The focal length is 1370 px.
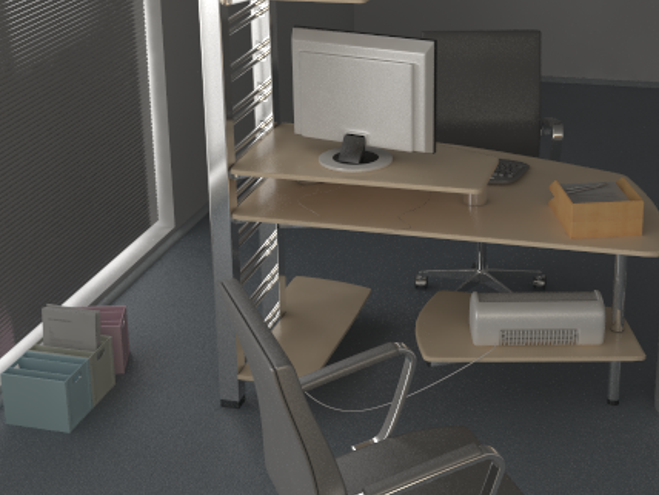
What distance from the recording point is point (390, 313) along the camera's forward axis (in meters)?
5.52

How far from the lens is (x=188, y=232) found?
6406 millimetres

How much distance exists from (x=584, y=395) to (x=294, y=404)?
223 cm

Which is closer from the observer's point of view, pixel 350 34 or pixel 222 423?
pixel 350 34

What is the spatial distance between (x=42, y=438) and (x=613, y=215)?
2042 millimetres

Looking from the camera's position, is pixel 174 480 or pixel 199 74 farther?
pixel 199 74

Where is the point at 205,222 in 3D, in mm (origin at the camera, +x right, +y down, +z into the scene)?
(-593, -119, 6515)

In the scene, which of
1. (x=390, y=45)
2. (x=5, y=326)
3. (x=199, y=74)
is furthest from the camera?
(x=199, y=74)

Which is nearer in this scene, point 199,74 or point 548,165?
point 548,165

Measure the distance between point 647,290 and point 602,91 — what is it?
3047 mm

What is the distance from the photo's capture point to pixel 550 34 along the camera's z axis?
8.63m

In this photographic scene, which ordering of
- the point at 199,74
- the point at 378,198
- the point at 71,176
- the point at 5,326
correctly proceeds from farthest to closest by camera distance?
the point at 199,74
the point at 71,176
the point at 5,326
the point at 378,198

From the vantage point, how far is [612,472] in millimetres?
4384

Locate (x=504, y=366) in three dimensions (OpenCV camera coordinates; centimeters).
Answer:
(65, 44, 508)

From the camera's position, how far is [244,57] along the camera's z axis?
4610mm

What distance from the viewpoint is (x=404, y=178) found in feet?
14.3

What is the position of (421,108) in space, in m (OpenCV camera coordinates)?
(0.29, -0.44, 4.37)

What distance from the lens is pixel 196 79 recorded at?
641 cm

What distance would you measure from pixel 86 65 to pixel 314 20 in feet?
9.46

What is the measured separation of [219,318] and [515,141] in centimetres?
159

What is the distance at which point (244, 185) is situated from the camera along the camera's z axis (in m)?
4.74

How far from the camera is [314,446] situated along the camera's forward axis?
2.91 metres

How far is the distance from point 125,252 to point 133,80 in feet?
2.50
